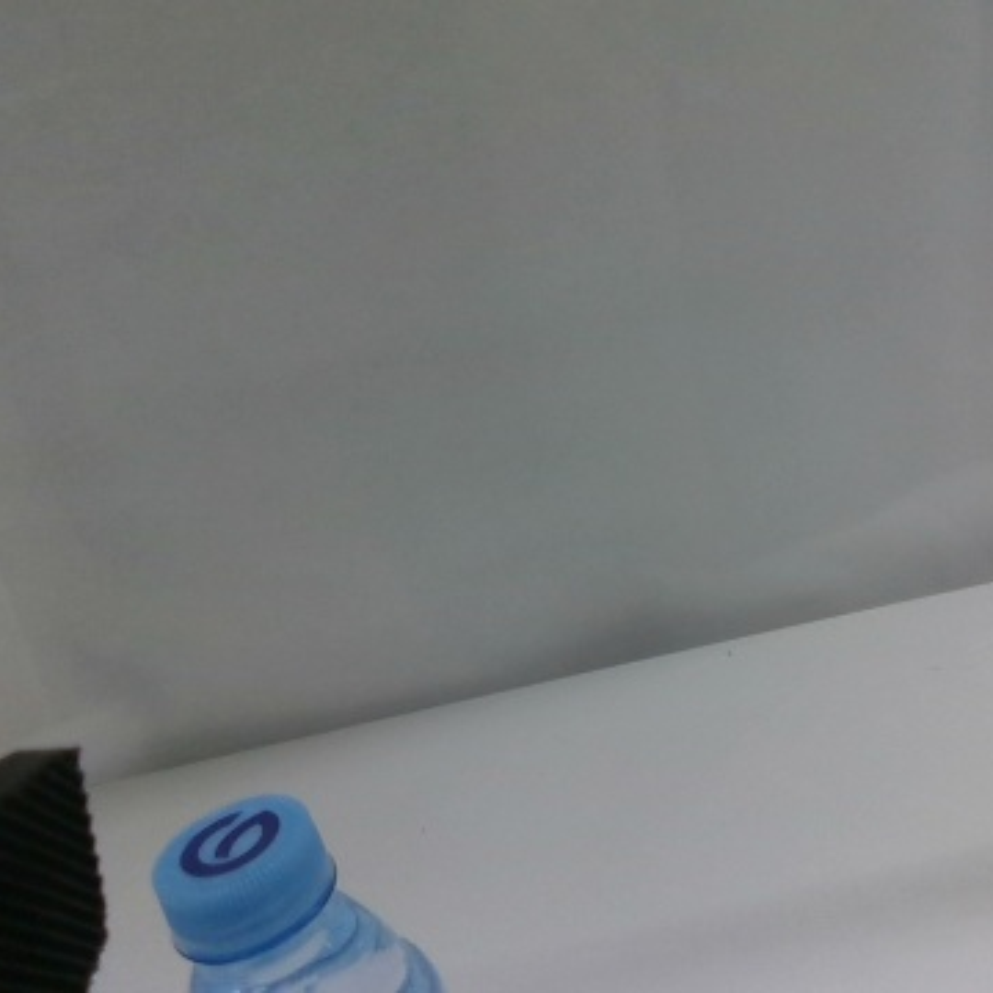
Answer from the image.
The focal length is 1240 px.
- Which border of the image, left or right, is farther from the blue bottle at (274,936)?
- Right.
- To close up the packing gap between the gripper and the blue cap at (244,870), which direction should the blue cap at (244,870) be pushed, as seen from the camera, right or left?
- Right.
